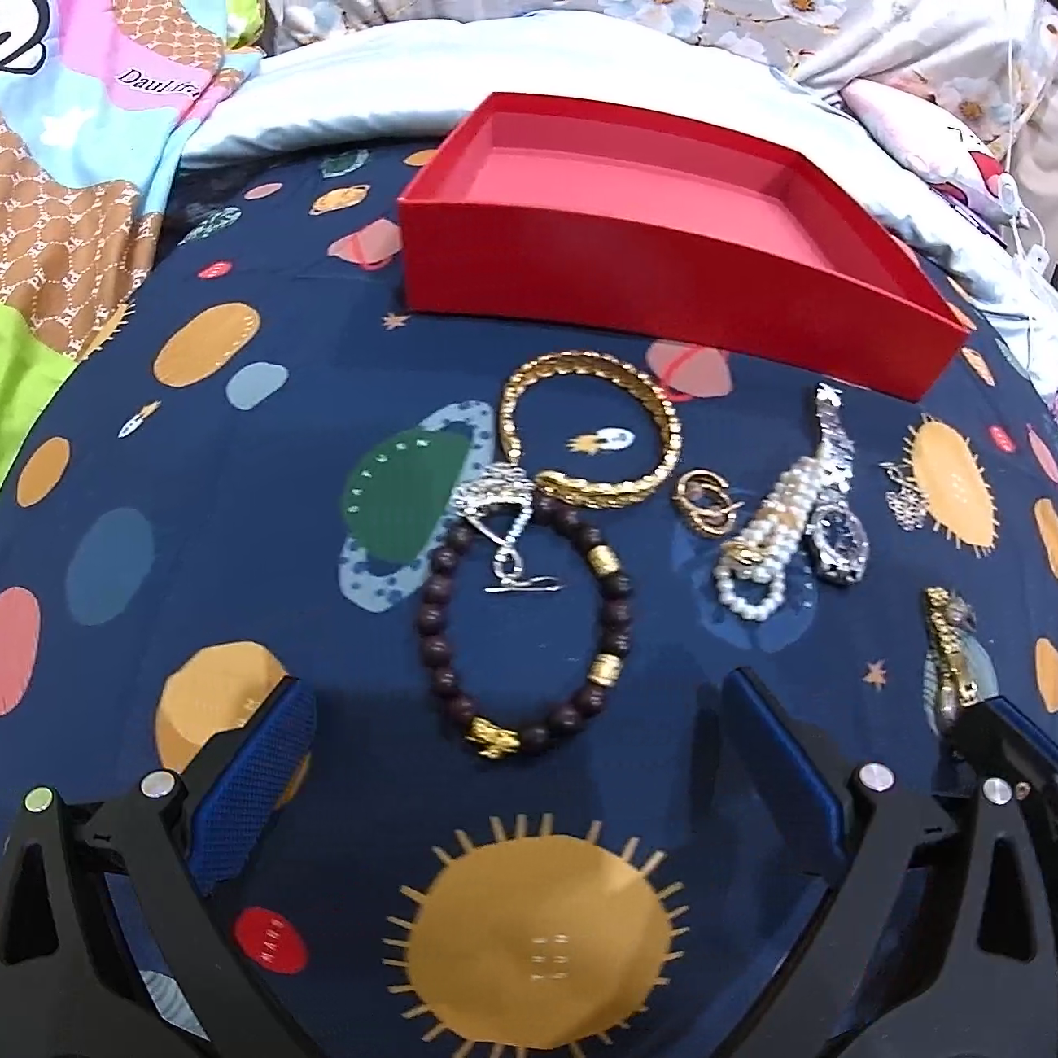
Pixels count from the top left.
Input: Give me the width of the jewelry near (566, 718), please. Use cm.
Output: 5.4
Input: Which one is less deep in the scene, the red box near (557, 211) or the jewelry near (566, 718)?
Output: jewelry
